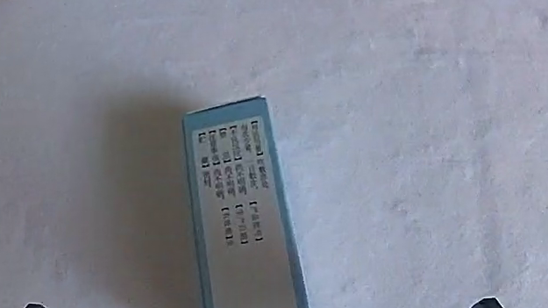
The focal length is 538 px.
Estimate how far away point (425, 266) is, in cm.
15.2
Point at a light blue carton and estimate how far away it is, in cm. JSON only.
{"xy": [250, 239], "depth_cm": 13.4}
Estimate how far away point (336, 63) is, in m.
0.187
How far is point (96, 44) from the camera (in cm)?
21.2
